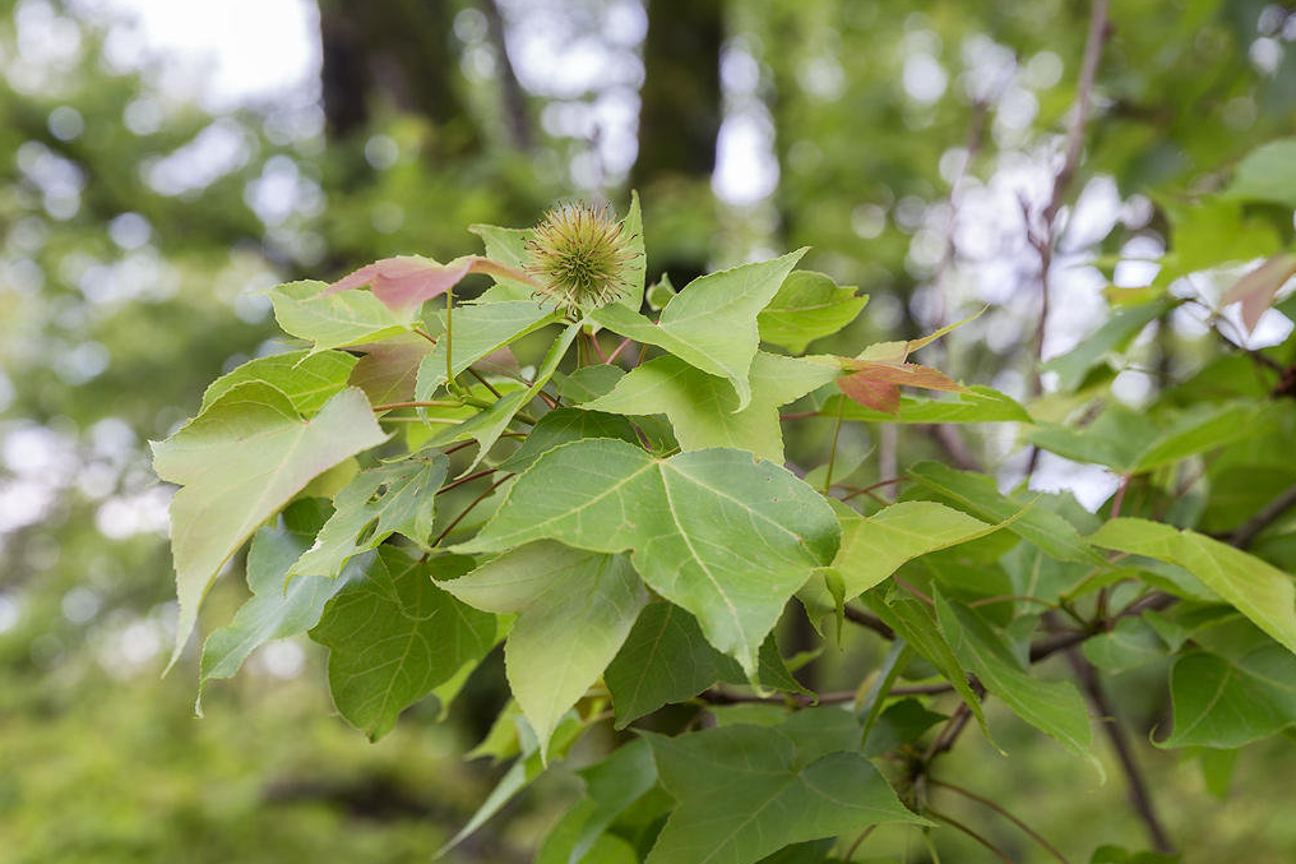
<question>Say whether the sunlit leaf at (248, 474) sits closer to the lens than the bristly fruit capsule at (579, 257) does. Return JSON.</question>
<answer>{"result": true}</answer>
<question>Give me the depth of the pink-tinged leaf at (420, 277). [centimetres] Return JSON.</question>
<answer>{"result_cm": 30.4}</answer>
<question>Camera distance of point (694, 425), in centimetres? Return JSON.</question>
<answer>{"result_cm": 30.4}</answer>
